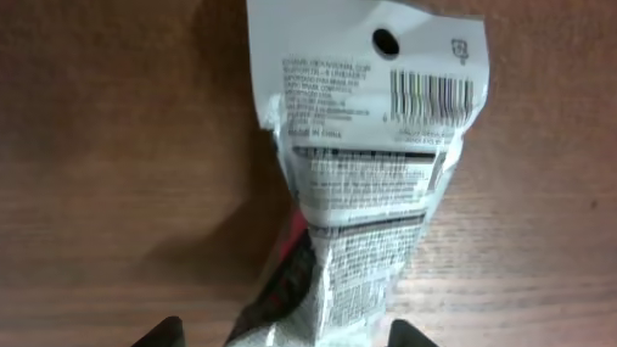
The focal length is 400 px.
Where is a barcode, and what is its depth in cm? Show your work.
Location: (430, 98)
Opposite edges: (428, 123), (433, 75)
Size in pixels = sqrt((433 - 428)**2 + (123 - 75)**2) = 48 px
Actual size ~ 1.3 cm
Distance from the camera = focal length * actual size / size in pixels = 400 * 1.3 / 48 = 10.8 cm
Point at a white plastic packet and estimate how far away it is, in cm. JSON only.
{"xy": [370, 67], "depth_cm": 10.3}
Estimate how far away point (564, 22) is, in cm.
13.6
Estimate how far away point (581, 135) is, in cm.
15.5
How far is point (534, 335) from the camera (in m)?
0.194
